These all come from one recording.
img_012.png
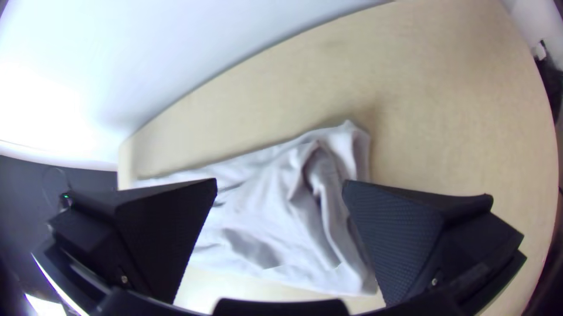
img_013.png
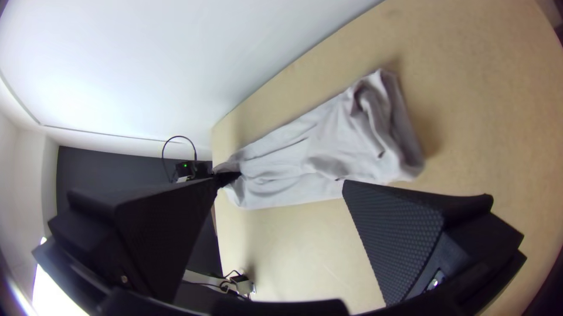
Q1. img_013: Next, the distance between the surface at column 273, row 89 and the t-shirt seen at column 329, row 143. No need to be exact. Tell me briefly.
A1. Looks like 266 millimetres.

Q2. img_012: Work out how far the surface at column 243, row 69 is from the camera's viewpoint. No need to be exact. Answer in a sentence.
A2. I'd say 312 millimetres.

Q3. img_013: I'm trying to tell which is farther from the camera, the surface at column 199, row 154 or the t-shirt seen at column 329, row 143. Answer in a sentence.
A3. It would be the surface at column 199, row 154.

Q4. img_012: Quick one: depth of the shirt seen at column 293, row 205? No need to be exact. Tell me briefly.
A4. About 201 millimetres.

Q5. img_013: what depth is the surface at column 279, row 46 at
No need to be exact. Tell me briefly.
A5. About 486 millimetres from the camera.

